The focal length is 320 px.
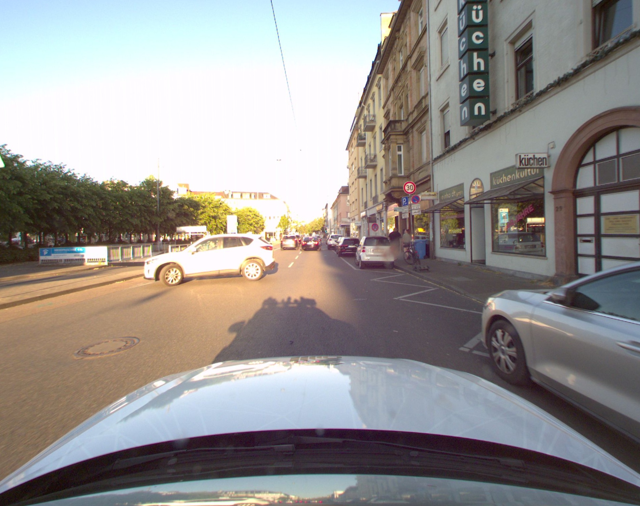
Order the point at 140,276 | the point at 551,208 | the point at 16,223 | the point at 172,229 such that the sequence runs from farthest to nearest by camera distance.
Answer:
the point at 172,229 → the point at 16,223 → the point at 140,276 → the point at 551,208

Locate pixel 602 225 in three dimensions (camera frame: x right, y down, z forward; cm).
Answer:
(651, -64, 754)

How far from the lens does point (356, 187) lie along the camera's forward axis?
49468 millimetres

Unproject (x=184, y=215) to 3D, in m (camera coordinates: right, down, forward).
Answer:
(-17.91, -4.91, 41.21)

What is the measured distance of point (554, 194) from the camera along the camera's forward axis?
864 cm

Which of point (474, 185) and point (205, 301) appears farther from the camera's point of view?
point (474, 185)

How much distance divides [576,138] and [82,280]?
1700 cm

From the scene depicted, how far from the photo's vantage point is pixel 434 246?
17169 millimetres

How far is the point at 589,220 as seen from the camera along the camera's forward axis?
7.95m

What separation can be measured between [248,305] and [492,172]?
9.83 metres

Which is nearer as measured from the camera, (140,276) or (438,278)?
(438,278)

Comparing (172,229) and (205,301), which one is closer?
(205,301)

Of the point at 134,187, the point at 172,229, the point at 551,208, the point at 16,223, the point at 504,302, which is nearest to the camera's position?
the point at 504,302

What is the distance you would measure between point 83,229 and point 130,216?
5994 mm

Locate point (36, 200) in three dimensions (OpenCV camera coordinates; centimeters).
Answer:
(-2013, -368, 2192)

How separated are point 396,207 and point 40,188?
2568 cm

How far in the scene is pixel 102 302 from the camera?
27.3ft

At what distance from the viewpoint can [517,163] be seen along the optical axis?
8.76 metres

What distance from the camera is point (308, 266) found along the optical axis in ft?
54.7

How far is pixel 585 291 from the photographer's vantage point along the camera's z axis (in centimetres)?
273

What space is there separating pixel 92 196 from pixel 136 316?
28.2 meters

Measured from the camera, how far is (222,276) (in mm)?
11070

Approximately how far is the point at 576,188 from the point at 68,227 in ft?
107
